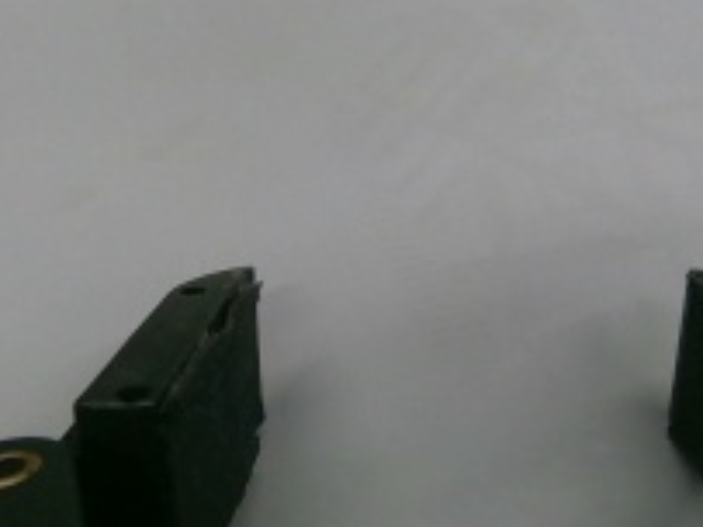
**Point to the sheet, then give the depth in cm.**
(x=389, y=74), 15.0 cm

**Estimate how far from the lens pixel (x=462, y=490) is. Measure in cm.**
10.7 cm

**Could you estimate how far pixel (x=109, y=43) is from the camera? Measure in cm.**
16.1 cm

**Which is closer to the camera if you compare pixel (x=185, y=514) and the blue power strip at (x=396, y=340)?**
Can't see any blue power strip

